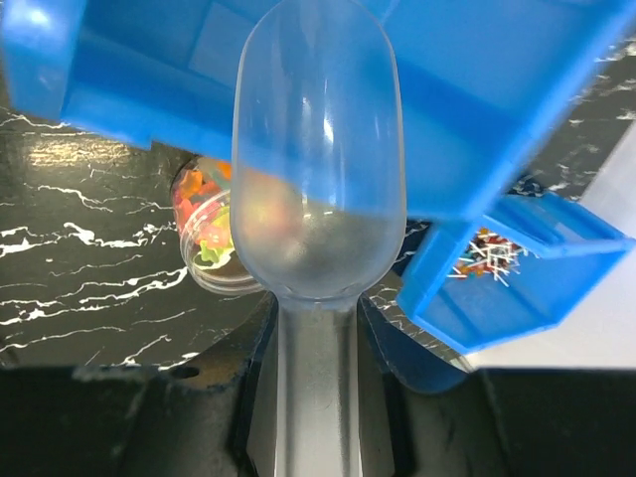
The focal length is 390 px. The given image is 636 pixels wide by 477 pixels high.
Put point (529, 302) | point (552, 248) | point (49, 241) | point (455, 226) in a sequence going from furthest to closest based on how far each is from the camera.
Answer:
point (529, 302) → point (455, 226) → point (552, 248) → point (49, 241)

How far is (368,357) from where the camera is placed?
0.086 meters

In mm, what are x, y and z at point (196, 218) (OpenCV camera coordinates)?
(-78, -15, 242)

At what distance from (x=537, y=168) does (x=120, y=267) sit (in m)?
0.455

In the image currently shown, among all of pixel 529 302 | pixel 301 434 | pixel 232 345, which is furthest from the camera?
pixel 529 302

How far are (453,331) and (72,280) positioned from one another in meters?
0.373

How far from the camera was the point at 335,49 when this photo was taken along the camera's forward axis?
11.7 centimetres

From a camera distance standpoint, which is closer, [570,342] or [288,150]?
[288,150]

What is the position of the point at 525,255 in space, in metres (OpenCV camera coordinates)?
(0.286, 0.018, 0.545)

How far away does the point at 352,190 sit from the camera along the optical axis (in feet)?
0.385

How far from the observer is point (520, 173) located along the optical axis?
0.450 m

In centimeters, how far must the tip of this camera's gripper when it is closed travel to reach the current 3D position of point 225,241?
14.0

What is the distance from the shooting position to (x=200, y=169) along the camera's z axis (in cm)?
25.5

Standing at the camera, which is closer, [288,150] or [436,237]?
[288,150]

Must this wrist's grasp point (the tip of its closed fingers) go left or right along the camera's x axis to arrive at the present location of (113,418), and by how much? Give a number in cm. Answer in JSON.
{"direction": "left", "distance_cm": 1.6}

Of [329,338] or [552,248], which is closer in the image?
[329,338]

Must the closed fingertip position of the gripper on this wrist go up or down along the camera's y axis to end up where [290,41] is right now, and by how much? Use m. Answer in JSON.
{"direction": "up", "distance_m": 0.080}

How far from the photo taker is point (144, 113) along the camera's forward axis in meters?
0.138

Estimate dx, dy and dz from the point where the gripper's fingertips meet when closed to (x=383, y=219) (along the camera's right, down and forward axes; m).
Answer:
(0.021, -0.027, -0.027)

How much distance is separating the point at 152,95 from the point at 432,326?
14.72 inches

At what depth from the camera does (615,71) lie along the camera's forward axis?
0.406m

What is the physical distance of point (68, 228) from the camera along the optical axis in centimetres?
25.5

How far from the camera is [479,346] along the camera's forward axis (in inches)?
17.13

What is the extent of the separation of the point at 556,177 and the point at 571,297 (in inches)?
6.21

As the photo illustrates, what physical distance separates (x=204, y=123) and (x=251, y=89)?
4.1 centimetres

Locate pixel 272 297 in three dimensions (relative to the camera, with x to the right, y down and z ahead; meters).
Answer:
(-0.016, 0.017, 0.124)
